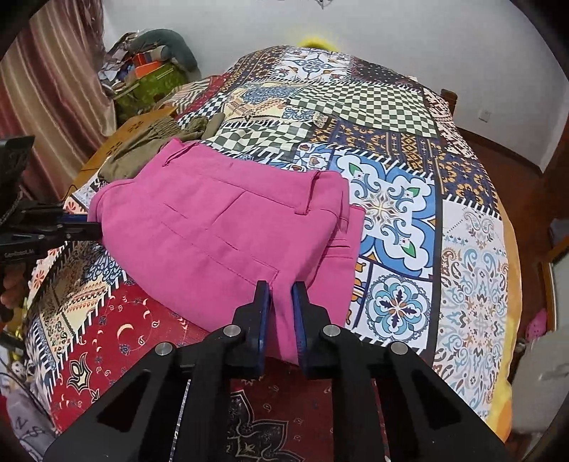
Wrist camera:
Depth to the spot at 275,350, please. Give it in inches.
4.3 inches
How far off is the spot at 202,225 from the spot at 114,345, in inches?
4.4 inches
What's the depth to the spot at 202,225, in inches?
6.0 inches
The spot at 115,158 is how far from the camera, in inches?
13.4 inches
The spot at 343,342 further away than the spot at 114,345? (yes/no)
no
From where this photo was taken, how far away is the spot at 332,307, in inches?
5.1 inches
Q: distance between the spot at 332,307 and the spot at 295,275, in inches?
1.3 inches
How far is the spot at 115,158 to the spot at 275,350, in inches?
18.3 inches
